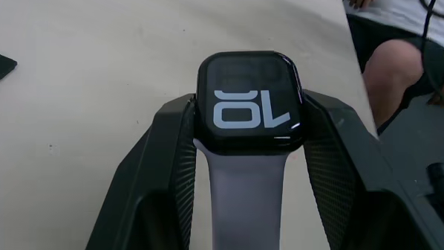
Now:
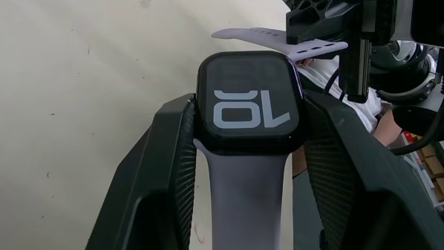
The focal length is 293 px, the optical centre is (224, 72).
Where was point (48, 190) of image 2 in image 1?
hidden
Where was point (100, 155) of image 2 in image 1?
hidden
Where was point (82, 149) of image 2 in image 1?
hidden
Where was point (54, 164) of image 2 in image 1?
hidden
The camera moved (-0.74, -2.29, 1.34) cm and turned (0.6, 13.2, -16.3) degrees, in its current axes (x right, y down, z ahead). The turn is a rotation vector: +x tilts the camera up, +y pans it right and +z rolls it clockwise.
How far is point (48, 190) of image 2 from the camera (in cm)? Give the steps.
Match in image 1: hidden, so can't triangulate
Estimated depth ≈ 13.5 cm
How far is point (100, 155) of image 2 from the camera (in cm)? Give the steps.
Match in image 1: hidden, so can't triangulate
Estimated depth ≈ 16.1 cm
